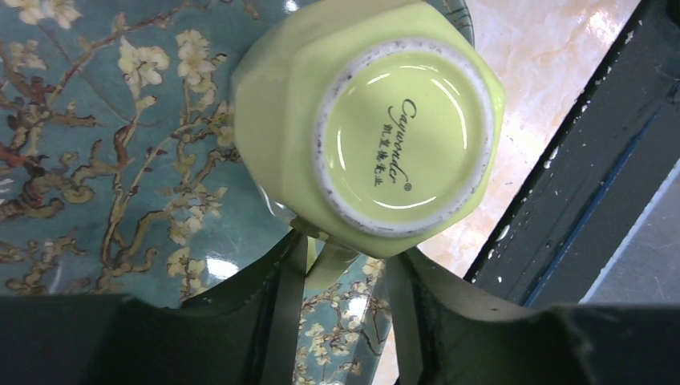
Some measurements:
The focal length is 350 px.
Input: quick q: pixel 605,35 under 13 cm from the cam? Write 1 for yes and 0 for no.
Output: 0
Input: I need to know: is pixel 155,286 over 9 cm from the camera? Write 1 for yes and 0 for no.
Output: 1
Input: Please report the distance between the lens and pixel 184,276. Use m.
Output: Roughly 0.189 m.
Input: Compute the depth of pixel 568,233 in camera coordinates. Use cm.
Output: Roughly 27.5 cm.
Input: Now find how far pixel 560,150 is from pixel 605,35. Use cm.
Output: Roughly 8.0 cm.
